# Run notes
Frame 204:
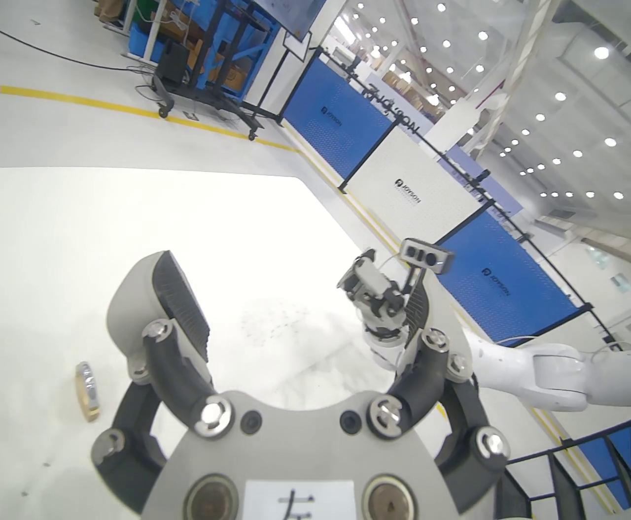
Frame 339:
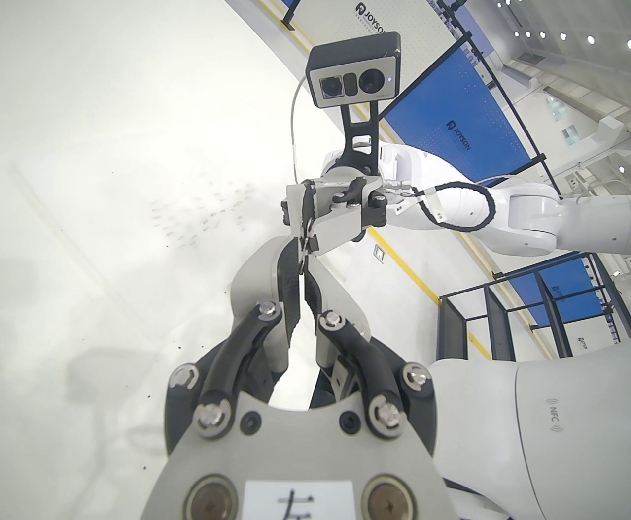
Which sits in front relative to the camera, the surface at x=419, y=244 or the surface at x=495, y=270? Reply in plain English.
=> The surface at x=419, y=244 is the nearer one.
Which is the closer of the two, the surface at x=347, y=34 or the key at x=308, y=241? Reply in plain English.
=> The key at x=308, y=241 is nearer the lens.
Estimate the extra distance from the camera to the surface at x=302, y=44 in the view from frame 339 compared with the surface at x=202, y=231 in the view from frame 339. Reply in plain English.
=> My estimate is 220.2 centimeters.
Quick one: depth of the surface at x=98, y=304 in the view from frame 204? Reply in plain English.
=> Roughly 25.3 centimeters from the viewpoint.
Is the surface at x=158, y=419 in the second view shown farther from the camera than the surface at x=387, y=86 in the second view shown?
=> yes
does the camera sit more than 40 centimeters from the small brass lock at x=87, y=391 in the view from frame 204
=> no
